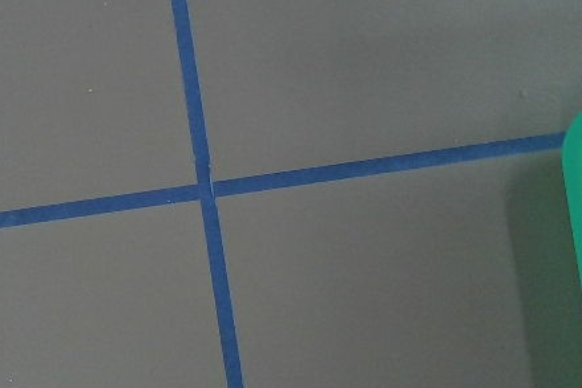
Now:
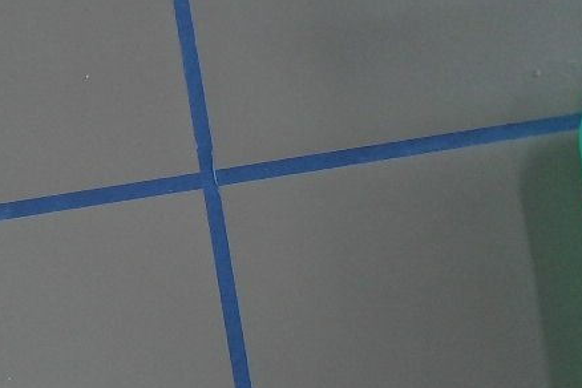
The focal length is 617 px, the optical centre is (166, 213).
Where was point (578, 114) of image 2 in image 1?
[561, 134]
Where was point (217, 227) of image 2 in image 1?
[213, 237]
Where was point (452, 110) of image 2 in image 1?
[441, 128]
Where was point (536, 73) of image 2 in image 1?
[522, 93]
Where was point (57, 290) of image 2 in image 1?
[58, 295]
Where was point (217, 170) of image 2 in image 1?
[214, 182]
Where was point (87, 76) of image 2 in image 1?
[90, 89]
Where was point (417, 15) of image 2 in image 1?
[409, 36]
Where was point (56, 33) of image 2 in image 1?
[61, 48]
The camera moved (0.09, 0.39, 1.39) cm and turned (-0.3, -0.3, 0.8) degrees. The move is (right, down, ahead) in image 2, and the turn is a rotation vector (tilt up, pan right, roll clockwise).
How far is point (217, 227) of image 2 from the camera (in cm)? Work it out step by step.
Same point in image 1: (213, 237)
Lens distortion: small
Without the rotation = (213, 237) rotated by (0.3, 0.3, -0.8) degrees = (217, 233)
Shift in y = 233 − 227 = 6 px, too small to triangulate
Estimated depth ≈ 37.2 cm
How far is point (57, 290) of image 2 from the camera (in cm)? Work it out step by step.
Same point in image 1: (58, 295)
Lens distortion: small
Without the rotation = (58, 295) rotated by (0.3, 0.3, -0.8) degrees = (63, 293)
Shift in x = 63 − 57 = 6 px, too small to triangulate
Estimated depth ≈ 37.1 cm
